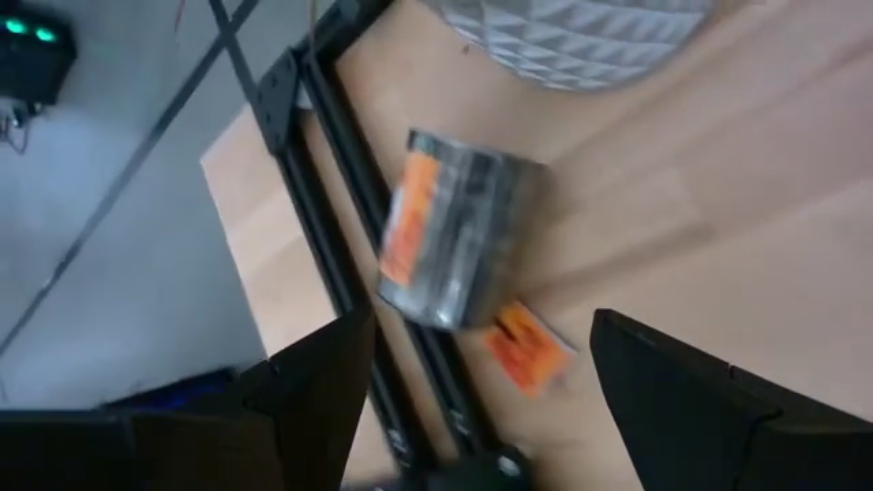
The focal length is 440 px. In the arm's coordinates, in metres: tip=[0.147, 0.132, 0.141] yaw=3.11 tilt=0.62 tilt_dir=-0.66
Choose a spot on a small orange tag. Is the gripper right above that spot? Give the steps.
Small orange tag: at (525, 341)
Spot straight below the gripper: (601, 282)
Offset right in the image: about -0.045 m
Offset up in the image: about -0.038 m
Image right, in the arm's axes = (cos(yaw), sin(yaw)) = (cos(3.11), sin(3.11)) = (-1.000, 0.032)
Image up, in the arm's axes = (-sin(yaw), cos(yaw)) = (-0.032, -1.000)
Move = offset right * image right + offset up * image up = -0.045 * (-1.000, 0.032) + (-0.038) * (-0.032, -1.000) = (0.046, 0.037) m
Goal = tip + move = (0.147, 0.132) + (0.046, 0.037) = (0.193, 0.169) m
Distance to move = sqrt(0.046^2 + 0.037^2) = 0.059 m
Lined up (within 0.02 m)? 0.059 >= 0.02, so no
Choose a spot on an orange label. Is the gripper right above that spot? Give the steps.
Orange label: at (411, 218)
Spot straight below the gripper: (601, 282)
Offset right in the image: about -0.073 m
Offset up in the image: about 0.034 m
Image right, in the arm's axes = (cos(yaw), sin(yaw)) = (cos(3.11), sin(3.11)) = (-1.000, 0.032)
Image up, in the arm's axes = (-sin(yaw), cos(yaw)) = (-0.032, -1.000)
Move = offset right * image right + offset up * image up = -0.073 * (-1.000, 0.032) + 0.034 * (-0.032, -1.000) = (0.072, -0.036) m
Goal = tip + move = (0.147, 0.132) + (0.072, -0.036) = (0.219, 0.096) m
Distance to move = sqrt(0.072^2 + (-0.036)^2) = 0.080 m
Lined up (within 0.02 m)? 0.080 >= 0.02, so no
